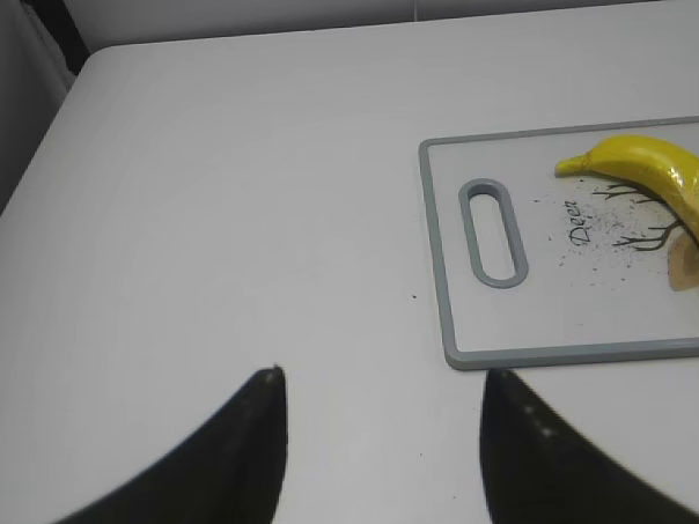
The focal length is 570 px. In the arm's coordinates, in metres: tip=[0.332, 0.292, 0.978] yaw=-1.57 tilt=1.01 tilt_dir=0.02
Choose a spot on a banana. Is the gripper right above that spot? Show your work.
Banana: pixel (692, 187)
Where the gripper would land: below the image
Error right in the image ≈ 0.219 m
Error up in the image ≈ 0.249 m
Image right, in the arm's axes = (cos(yaw), sin(yaw)) = (cos(-1.57), sin(-1.57)) = (0.001, -1.000)
Image up, in the arm's axes = (-sin(yaw), cos(yaw)) = (1.000, 0.001)
Move = error right * image right + error up * image up = 0.219 * (0.001, -1.000) + 0.249 * (1.000, 0.001) = (0.249, -0.219) m
New position = tip + move = (0.332, 0.292) + (0.249, -0.219) = (0.581, 0.073) m
Length of the move = sqrt(0.249^2 + (-0.219)^2) = 0.332 m
Lined up (within 0.02 m)? 0.332 >= 0.02, so no
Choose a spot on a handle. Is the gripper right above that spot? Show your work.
Handle: pixel (477, 187)
Where the gripper would land: below the image
Error right in the image ≈ 0.073 m
Error up in the image ≈ 0.286 m
Image right, in the arm's axes = (cos(yaw), sin(yaw)) = (cos(-1.57), sin(-1.57)) = (0.001, -1.000)
Image up, in the arm's axes = (-sin(yaw), cos(yaw)) = (1.000, 0.001)
Move = error right * image right + error up * image up = 0.073 * (0.001, -1.000) + 0.286 * (1.000, 0.001) = (0.286, -0.073) m
New position = tip + move = (0.332, 0.292) + (0.286, -0.073) = (0.618, 0.219) m
Length of the move = sqrt(0.286^2 + (-0.073)^2) = 0.295 m
Lined up (within 0.02 m)? 0.295 >= 0.02, so no
